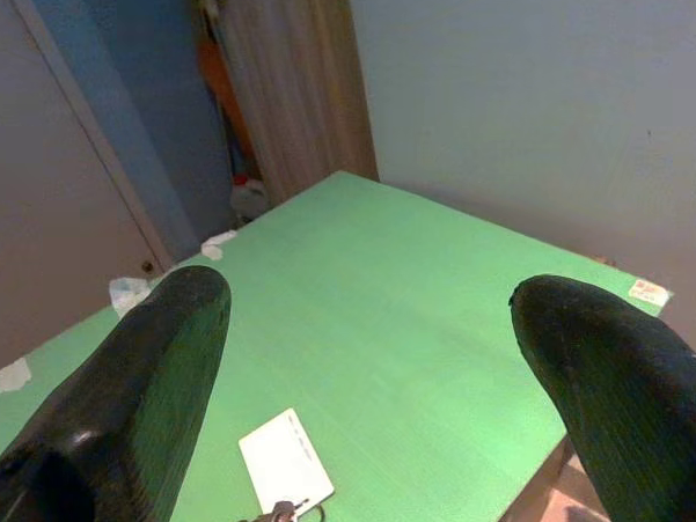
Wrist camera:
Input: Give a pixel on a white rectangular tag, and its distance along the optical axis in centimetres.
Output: (285,462), 34.8 cm
